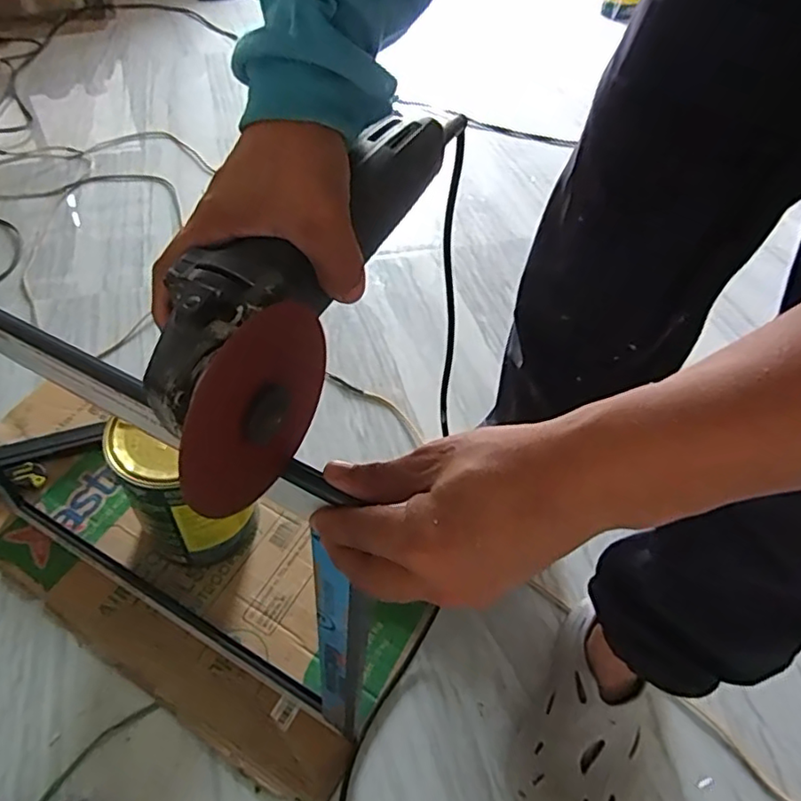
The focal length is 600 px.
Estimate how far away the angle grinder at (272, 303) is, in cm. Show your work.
Endpoints: (397, 115), (190, 510)
Physical span ≈ 24.0 cm
Apparent span = √((397 - 190)² + (510 - 115)²) = 446 px
Depth = focal length × physical span / apparent span = 600 × 24.0 / 446 = 32.3 cm
